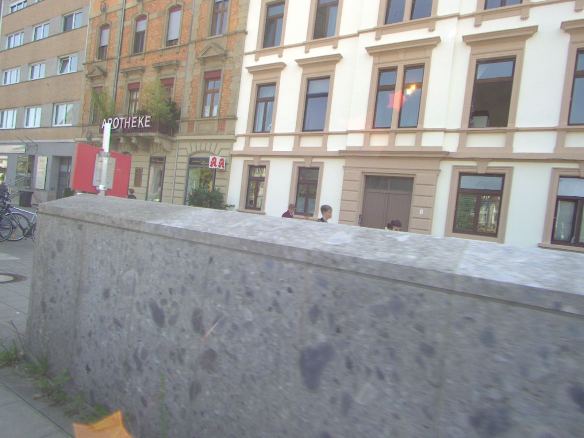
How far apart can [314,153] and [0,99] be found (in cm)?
2945

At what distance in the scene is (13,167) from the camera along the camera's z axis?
2768 cm

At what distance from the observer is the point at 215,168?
16372mm

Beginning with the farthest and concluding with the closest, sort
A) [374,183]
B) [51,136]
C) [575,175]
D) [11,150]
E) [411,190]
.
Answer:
[11,150]
[51,136]
[374,183]
[411,190]
[575,175]

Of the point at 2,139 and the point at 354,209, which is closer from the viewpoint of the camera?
the point at 354,209

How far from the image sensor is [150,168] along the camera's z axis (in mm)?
19389

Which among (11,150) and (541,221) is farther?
(11,150)

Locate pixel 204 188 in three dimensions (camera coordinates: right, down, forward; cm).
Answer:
(-462, -152, 1900)

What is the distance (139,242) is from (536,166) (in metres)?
11.8

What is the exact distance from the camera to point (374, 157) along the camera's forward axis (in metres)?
12.9

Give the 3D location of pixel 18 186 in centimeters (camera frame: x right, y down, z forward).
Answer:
(-1894, -216, 2489)

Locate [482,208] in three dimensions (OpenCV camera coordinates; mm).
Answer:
(6015, -326, 11405)

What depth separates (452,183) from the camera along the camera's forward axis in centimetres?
1173

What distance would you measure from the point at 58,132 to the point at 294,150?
18.9 meters

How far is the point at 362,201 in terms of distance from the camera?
13.3 metres

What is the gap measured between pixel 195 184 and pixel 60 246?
15925mm

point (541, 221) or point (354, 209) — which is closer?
point (541, 221)

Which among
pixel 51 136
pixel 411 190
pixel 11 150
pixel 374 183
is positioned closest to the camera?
pixel 411 190

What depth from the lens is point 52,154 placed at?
2480 cm

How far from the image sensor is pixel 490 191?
37.1ft

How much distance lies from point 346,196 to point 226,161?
6.14m

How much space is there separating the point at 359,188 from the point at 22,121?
27.5 m

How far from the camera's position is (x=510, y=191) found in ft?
35.7
